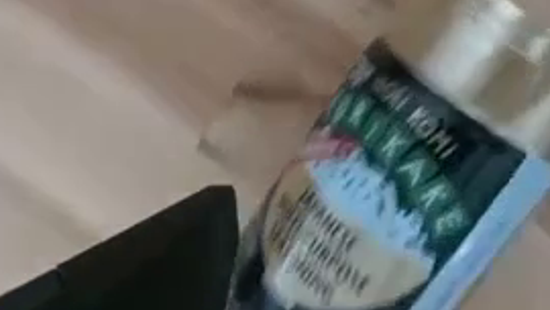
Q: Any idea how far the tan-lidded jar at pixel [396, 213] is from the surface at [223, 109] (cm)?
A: 9.1 cm
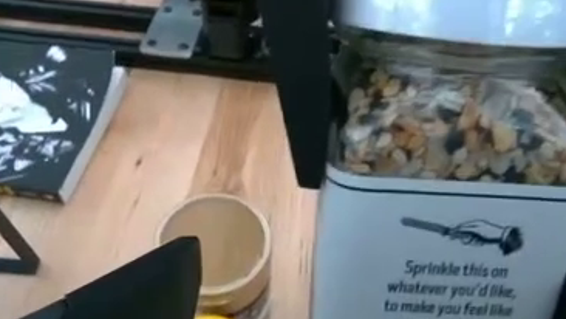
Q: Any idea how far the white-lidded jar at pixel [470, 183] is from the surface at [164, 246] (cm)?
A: 5.9 cm
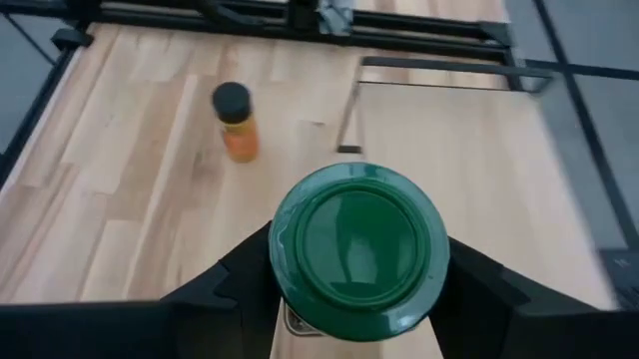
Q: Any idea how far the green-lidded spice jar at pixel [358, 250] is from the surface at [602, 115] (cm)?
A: 202.4 cm
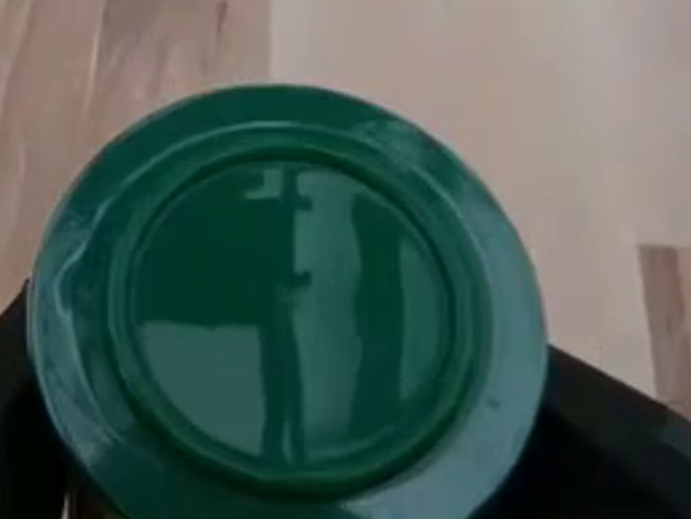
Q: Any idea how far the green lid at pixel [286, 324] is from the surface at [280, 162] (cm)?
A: 1.5 cm
